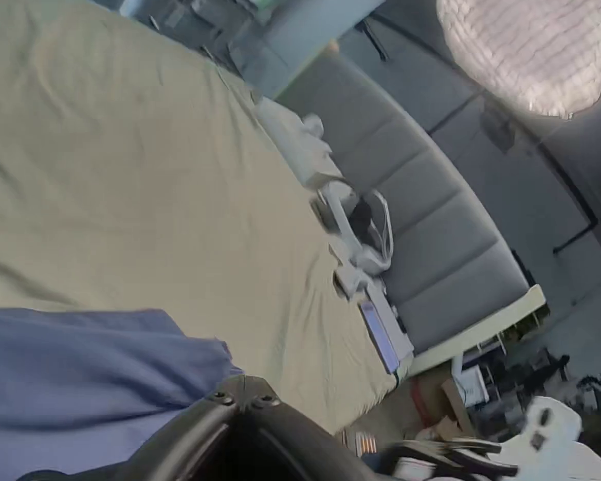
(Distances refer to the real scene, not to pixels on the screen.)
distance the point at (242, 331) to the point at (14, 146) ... 314 millimetres.
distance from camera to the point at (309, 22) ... 2701 millimetres.
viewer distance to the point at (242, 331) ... 302 millimetres.
